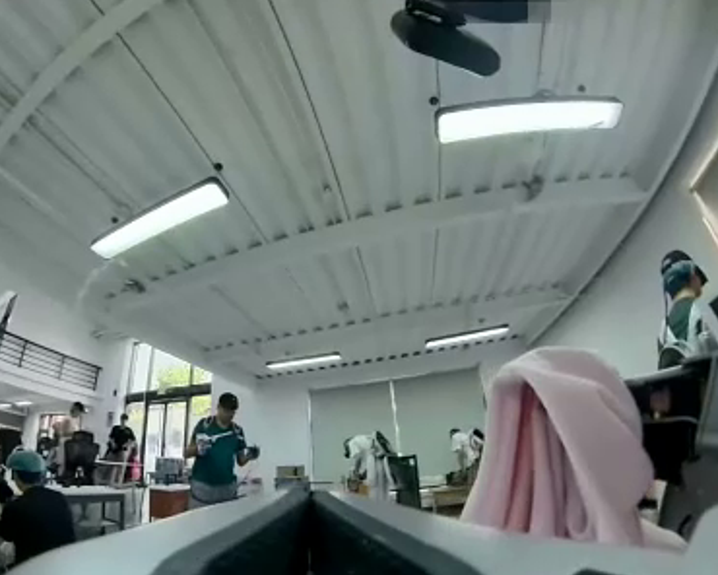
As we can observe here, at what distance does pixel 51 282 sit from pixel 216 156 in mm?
2318

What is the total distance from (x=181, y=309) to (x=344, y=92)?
10.061ft

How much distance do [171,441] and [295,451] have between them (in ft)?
8.467

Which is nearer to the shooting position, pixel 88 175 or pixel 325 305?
pixel 88 175

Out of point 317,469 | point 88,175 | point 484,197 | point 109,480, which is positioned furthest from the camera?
point 317,469

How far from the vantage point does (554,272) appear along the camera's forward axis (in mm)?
3728

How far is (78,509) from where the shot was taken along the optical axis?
153.1 cm

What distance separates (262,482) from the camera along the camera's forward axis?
4.818 m

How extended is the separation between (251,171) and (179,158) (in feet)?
1.643

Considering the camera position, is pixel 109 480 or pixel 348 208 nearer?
pixel 348 208

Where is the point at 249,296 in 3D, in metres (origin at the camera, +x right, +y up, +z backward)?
(-1.282, -0.078, -3.305)

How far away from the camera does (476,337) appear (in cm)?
410.8

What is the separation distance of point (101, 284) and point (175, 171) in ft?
6.295

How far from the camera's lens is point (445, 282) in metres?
3.652

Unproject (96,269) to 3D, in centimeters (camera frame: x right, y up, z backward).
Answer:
(-268.7, 31.5, -235.3)

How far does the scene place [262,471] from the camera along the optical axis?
16.092 feet

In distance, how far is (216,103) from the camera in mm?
1511

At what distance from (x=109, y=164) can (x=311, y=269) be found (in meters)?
2.031

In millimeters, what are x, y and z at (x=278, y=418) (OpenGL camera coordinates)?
(-1588, -2633, -5349)

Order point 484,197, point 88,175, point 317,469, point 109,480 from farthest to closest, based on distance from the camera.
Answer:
1. point 317,469
2. point 109,480
3. point 484,197
4. point 88,175

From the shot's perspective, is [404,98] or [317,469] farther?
[317,469]

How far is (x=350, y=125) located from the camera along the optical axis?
1.829 metres

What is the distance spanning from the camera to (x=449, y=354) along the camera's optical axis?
5525 millimetres
